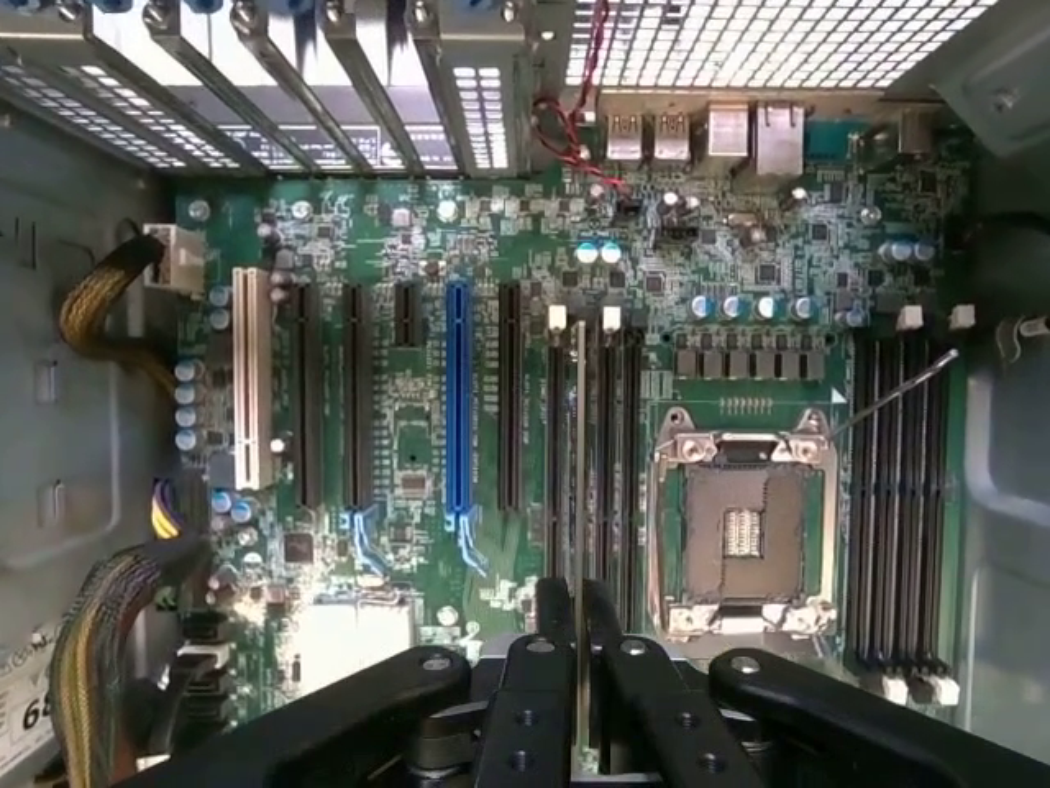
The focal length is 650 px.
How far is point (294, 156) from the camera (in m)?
0.236
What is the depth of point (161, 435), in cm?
25.6
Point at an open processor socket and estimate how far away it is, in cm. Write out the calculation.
Location: (747, 526)
Opposite edges: (646, 533), (835, 535)
Apparent size = sqrt((835 - 646)^2 + (535 - 533)^2) = 189 px
Actual size ≈ 7.8 cm
Distance = focal length * actual size / apparent size = 650 * 7.8 / 189 = 26.8 cm
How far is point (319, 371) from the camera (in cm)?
26.0
